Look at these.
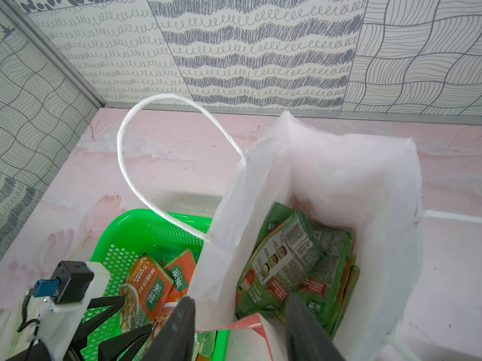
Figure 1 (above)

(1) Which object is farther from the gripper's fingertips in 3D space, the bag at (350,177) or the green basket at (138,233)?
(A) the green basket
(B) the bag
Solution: A
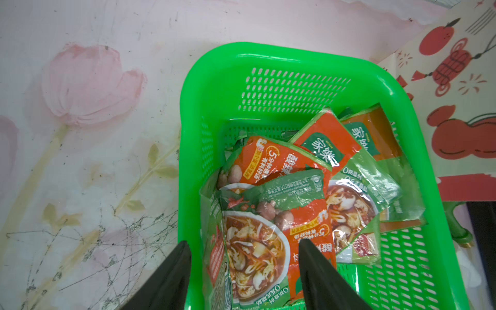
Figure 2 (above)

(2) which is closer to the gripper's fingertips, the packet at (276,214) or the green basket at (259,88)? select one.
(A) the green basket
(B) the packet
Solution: B
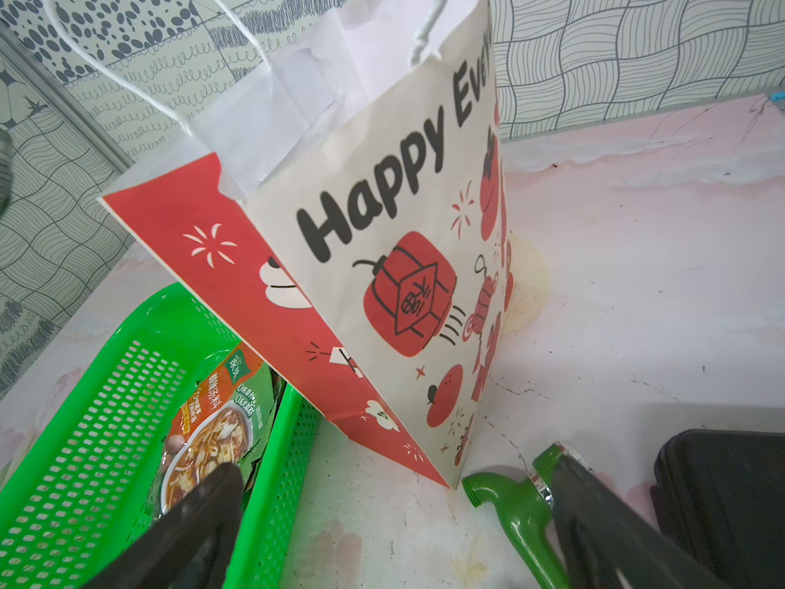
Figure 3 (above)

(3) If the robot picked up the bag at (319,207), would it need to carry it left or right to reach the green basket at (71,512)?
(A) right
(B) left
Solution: B
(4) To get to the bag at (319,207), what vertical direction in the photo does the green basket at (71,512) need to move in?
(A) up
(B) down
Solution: A
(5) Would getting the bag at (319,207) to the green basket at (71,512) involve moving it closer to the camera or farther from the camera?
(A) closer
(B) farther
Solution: B
